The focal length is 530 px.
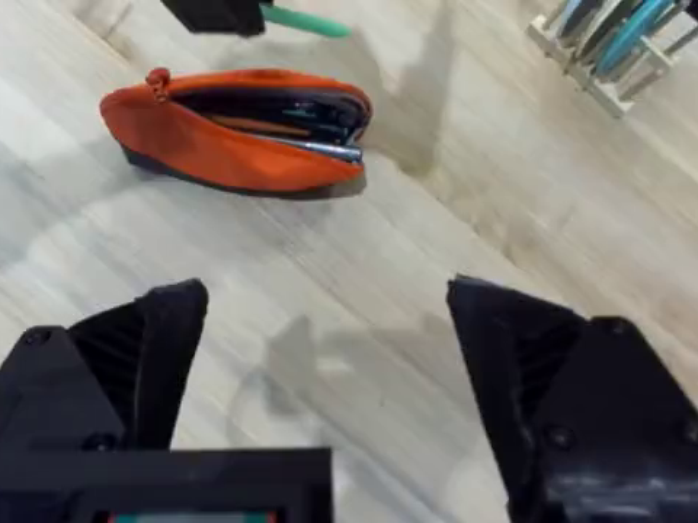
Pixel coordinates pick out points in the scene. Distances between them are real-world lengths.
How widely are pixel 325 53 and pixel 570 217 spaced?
0.941 ft

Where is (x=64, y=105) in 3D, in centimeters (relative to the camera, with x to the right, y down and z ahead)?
(-27.4, -15.1, 49.8)

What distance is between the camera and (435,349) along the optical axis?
0.502 metres

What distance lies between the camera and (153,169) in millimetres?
492

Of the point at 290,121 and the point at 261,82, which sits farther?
the point at 290,121

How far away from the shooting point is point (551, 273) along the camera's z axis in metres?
0.515

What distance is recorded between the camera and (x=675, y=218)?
1.733 ft

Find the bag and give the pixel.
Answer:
[239,131]

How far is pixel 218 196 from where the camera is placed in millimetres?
500

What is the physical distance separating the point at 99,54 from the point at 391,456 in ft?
1.555

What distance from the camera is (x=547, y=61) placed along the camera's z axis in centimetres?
53.4

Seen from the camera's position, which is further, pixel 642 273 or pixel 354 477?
pixel 642 273

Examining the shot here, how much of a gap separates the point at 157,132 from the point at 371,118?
0.200m

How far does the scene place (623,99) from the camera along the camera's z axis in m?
0.516

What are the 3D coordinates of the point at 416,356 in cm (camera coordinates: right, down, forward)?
(6.2, 8.9, 50.0)

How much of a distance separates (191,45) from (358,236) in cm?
24.9

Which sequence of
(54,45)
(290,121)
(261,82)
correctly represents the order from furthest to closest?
(54,45), (290,121), (261,82)

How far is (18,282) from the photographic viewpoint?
48.0cm
